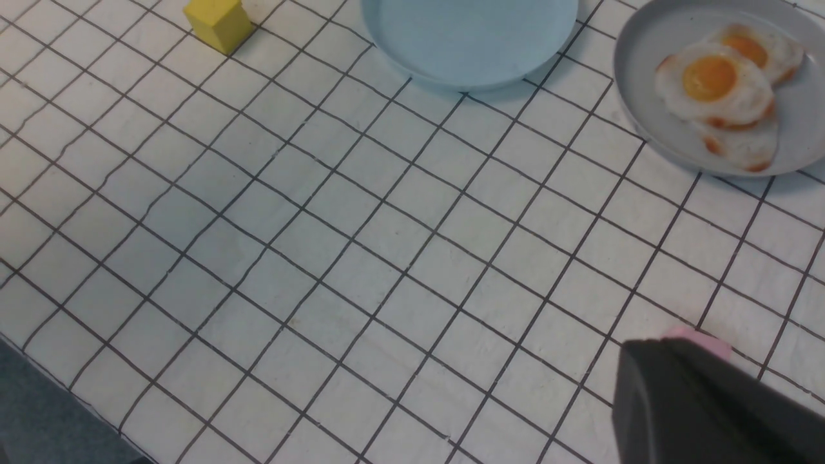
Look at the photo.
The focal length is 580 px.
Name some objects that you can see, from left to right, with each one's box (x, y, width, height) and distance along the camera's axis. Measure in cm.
- light blue plate: [362, 0, 216, 92], 51.0 cm
- gray plate: [614, 0, 211, 177], 50.9 cm
- fried egg: [654, 42, 121, 86], 46.5 cm
- fried egg: [691, 115, 88, 57], 45.7 cm
- fried egg: [706, 24, 98, 60], 48.4 cm

